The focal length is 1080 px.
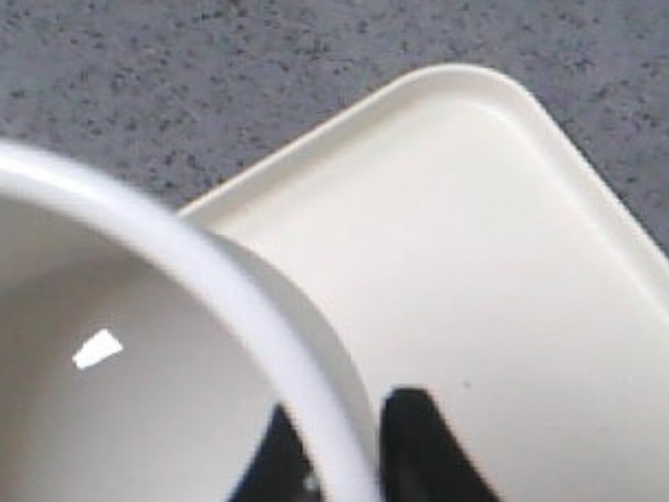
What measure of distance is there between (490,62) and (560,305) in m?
0.094

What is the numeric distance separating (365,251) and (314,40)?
3.48 inches

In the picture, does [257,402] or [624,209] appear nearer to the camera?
[257,402]

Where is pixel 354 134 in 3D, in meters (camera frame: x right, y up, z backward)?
(0.007, 0.040, -0.369)

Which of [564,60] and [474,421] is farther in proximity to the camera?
[564,60]

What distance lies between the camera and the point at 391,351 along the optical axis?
13.43 inches

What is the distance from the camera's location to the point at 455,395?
0.332 metres

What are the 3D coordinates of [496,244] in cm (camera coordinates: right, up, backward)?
(5.2, 0.2, -34.8)

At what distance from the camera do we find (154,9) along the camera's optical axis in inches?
16.26

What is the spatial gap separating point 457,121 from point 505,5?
0.169ft

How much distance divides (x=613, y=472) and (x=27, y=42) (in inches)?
10.49

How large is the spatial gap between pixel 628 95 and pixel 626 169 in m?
0.028

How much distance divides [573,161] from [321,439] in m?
0.259

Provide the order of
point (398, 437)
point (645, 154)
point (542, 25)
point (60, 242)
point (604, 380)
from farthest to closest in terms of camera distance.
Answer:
point (542, 25) > point (645, 154) > point (604, 380) > point (60, 242) > point (398, 437)

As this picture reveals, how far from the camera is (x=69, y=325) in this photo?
0.171 metres

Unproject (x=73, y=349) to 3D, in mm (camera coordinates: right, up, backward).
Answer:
(-41, -15, -173)

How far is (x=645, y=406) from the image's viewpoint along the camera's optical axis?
320 mm

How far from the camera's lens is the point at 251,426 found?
0.571 ft

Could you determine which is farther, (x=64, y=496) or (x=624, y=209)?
(x=624, y=209)

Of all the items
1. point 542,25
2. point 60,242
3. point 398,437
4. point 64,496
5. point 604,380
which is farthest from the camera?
point 542,25

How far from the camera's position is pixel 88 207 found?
0.340ft

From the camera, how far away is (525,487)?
0.318 meters

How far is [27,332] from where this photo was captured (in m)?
0.169
